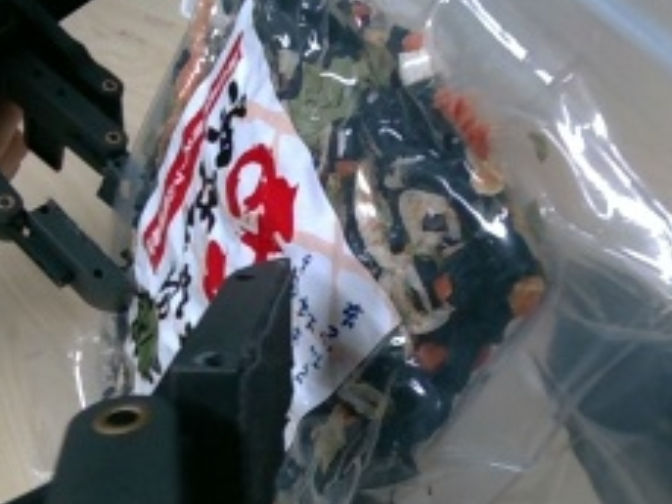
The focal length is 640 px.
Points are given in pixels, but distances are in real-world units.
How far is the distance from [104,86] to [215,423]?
19.9 cm

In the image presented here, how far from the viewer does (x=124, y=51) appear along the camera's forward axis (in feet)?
1.681

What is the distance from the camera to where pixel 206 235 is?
0.167 meters

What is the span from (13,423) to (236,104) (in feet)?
0.670

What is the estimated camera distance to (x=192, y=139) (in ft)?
0.575

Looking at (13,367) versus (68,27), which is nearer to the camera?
(13,367)

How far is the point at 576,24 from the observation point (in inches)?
11.45

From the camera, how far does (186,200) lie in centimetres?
17.5

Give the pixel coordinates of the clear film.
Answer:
(438,350)

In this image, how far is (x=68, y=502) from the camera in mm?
55

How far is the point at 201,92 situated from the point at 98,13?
1.600 ft

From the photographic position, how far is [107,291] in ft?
0.673

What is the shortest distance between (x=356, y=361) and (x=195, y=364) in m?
0.050

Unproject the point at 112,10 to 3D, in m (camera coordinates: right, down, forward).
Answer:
(-0.200, -0.218, 0.583)

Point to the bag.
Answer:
(400, 174)

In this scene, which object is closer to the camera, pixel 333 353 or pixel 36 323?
pixel 333 353

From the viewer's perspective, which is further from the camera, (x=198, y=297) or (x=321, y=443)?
(x=198, y=297)

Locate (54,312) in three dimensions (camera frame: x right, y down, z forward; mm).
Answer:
(-141, 30, 324)

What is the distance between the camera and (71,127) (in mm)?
233
